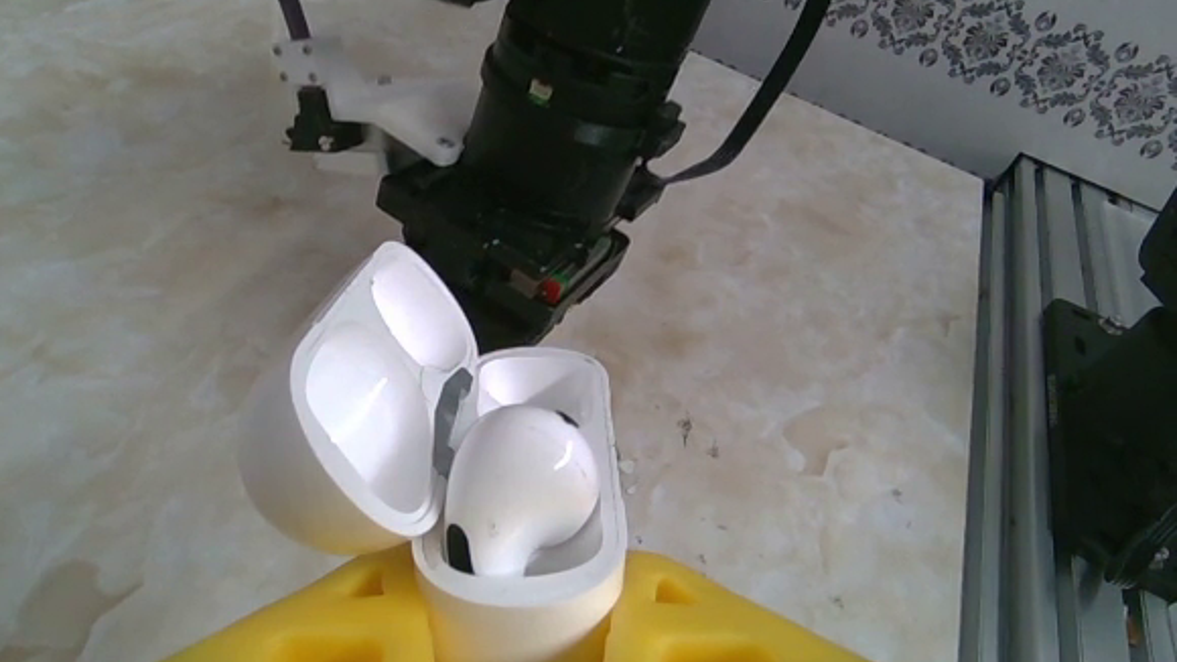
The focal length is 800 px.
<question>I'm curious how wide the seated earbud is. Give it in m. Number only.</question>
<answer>0.015</answer>
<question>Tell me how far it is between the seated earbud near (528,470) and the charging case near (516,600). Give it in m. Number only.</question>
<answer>0.012</answer>
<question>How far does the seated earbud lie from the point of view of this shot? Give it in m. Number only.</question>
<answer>0.076</answer>
